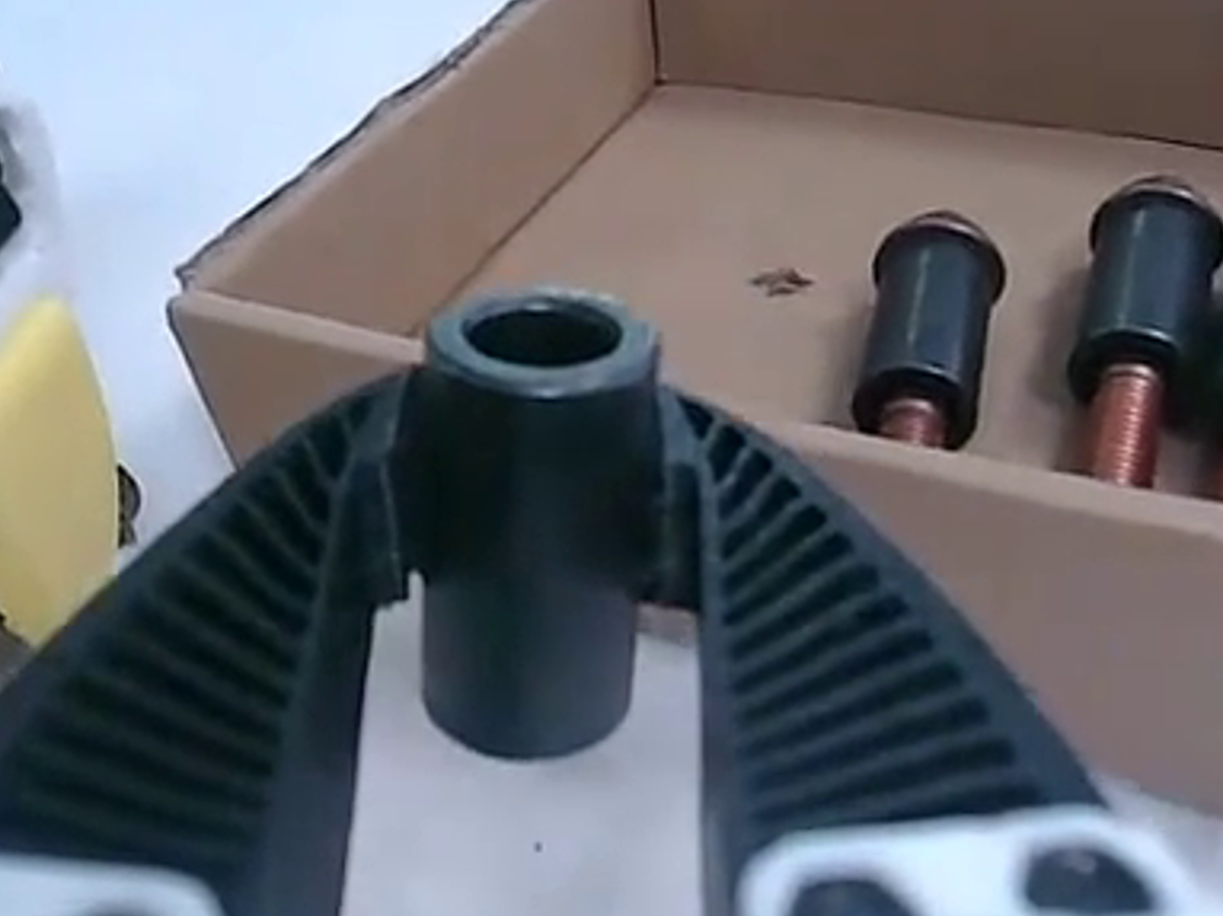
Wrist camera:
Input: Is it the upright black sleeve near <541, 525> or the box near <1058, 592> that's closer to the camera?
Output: The upright black sleeve is in front.
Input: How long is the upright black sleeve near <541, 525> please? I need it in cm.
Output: Best guess, 3.9 cm.
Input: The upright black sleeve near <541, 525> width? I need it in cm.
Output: That'd be about 2.1 cm.
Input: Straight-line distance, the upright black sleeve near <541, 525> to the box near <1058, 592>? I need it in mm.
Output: 70 mm or so.
